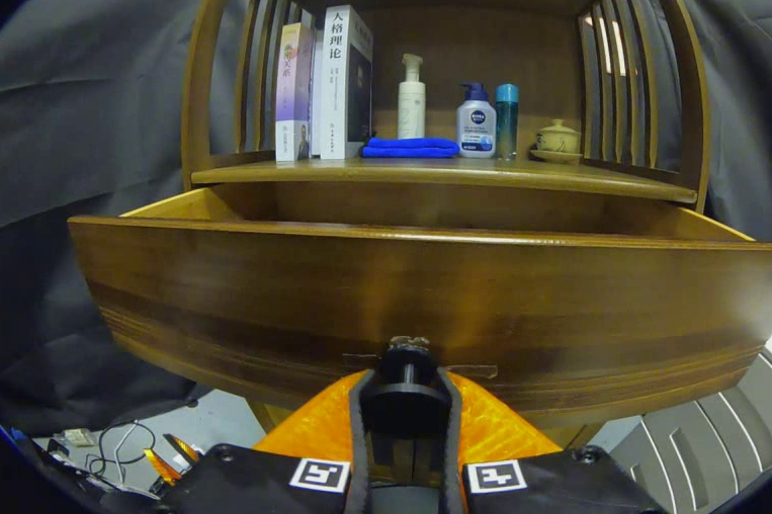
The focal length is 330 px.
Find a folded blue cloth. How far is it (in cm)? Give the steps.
Location: (410, 148)
Endpoints: (363, 147), (459, 147)
Size in the image = 459 - 363 = 96 px
True size ≈ 13.3 cm
Distance from the camera = focal length × true size / size in the image = 330 × 13.3 / 96 = 45.7 cm
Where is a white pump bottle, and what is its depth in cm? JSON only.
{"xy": [412, 97], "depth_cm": 47.0}
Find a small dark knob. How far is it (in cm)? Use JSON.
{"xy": [408, 363], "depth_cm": 13.4}
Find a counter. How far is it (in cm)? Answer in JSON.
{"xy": [448, 174], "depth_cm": 26.4}
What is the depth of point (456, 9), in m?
0.488
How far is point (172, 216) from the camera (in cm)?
24.3
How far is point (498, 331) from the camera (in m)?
0.143
